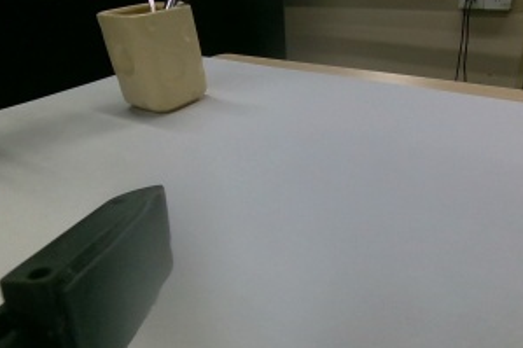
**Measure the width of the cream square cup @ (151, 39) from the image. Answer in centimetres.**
9.6 centimeters.

